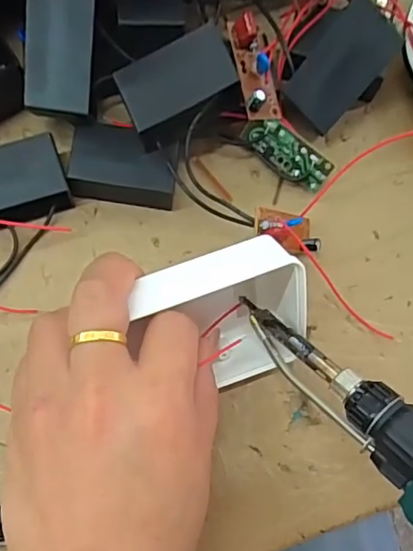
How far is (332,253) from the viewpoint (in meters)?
0.26

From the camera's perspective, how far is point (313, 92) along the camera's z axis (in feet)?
0.88

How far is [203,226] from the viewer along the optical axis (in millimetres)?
264

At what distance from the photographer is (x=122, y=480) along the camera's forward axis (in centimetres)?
15.5

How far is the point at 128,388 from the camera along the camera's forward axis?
6.52 inches

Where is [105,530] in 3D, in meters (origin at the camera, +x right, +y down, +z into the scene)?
(-0.033, 0.083, 0.153)

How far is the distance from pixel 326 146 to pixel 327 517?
0.18 m

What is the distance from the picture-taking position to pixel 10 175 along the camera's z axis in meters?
0.24

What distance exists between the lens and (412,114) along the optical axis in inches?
11.42

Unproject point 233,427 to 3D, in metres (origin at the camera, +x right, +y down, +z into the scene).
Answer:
(0.012, 0.072, 0.231)

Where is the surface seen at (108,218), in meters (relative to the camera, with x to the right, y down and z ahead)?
(-0.047, -0.023, 0.263)

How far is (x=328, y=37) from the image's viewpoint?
263mm

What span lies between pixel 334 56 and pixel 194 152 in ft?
0.24

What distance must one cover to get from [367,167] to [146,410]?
17.7 cm

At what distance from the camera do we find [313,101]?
0.27 m
